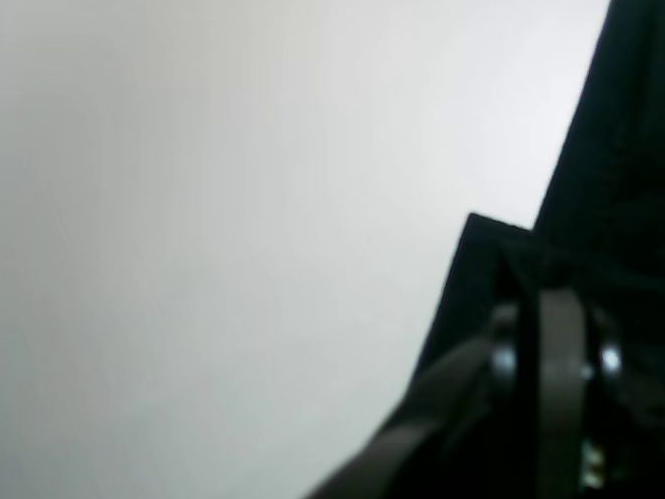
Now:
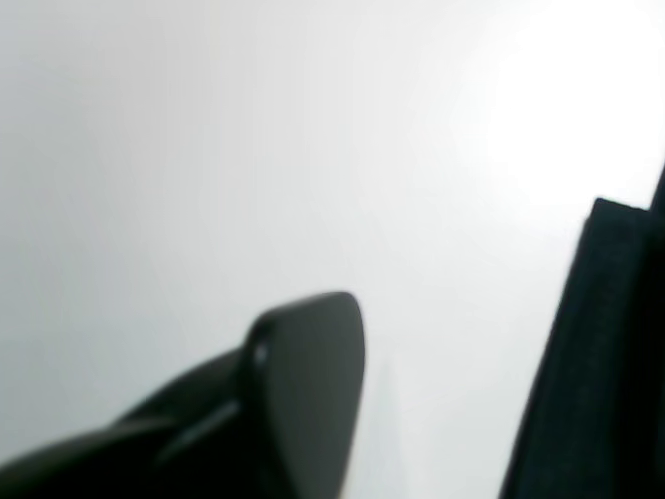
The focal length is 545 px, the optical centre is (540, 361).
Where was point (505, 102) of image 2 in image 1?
[364, 187]
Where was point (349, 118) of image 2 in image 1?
[204, 214]
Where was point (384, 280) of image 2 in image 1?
[238, 383]
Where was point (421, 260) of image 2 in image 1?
[276, 360]
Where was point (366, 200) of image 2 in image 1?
[220, 299]
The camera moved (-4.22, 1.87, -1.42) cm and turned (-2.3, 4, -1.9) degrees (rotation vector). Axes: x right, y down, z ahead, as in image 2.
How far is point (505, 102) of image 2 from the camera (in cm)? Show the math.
Same point in image 1: (364, 187)
Lens distortion: small
Without the rotation = (364, 187) rotated by (2.3, -4, 1.9) degrees = (325, 151)
Shift in x = 325 - 505 = -180 px
Pixels from centre = 325 - 540 = -215 px
Depth = (focal length · move right - pixels from centre · move ahead) / shift = (545 · (-4.22) - (-215) · (-1.42)) / (-180) = (-2299.9 - 305.3) / (-180) = -2605.2 / (-180) = 14.5 cm
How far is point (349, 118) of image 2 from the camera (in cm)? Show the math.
Same point in image 1: (204, 214)
Lens distortion: small
Without the rotation = (204, 214) rotated by (2.3, -4, 1.9) degrees = (150, 170)
Shift in x = 150 - 349 = -199 px
Pixels from centre = 150 - 540 = -390 px
Depth = (focal length · move right - pixels from centre · move ahead) / shift = (545 · (-4.22) - (-390) · (-1.42)) / (-199) = (-2299.9 - 553.8) / (-199) = -2853.7 / (-199) = 14.3 cm
